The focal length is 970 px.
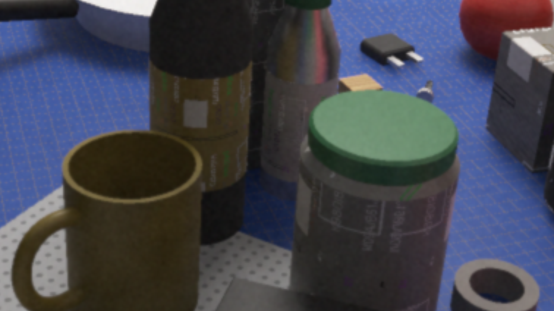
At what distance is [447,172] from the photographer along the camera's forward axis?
496 millimetres

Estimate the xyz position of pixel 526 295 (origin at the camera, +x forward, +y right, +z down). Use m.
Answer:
(0.553, 0.143, 0.080)

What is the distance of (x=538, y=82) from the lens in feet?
2.22

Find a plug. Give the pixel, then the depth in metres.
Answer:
[389, 50], 0.838 metres

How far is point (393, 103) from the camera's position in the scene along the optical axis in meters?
0.52

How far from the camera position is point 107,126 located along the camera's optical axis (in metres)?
0.73

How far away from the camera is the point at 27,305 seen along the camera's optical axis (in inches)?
19.64

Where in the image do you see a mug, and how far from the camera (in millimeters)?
(122, 239), 495 millimeters

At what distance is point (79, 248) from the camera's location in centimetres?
50.9

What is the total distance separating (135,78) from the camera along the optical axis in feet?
2.61

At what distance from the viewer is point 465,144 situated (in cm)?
73.3
